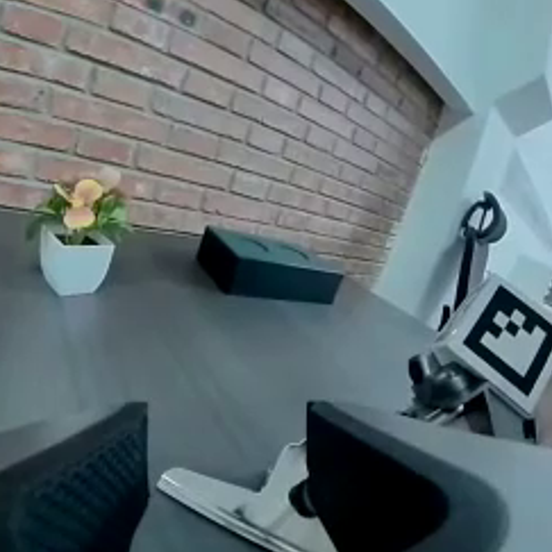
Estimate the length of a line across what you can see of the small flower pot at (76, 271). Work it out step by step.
True size ≈ 7.6 cm
Edge pixels: (42, 259), (107, 270)
Size in pixels = √((107 − 42)² + (270 − 259)²) = 66 px
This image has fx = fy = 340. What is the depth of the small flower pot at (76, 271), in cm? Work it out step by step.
Distance from the camera = focal length × true size / size in pixels = 340 × 7.6 / 66 = 39.2 cm
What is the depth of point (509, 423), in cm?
14.8
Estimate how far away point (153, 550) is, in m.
0.154
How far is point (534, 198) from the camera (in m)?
1.940
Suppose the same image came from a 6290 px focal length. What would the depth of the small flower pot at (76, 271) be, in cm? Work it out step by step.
Distance from the camera = focal length × true size / size in pixels = 6290 × 7.6 / 66 = 724.3 cm
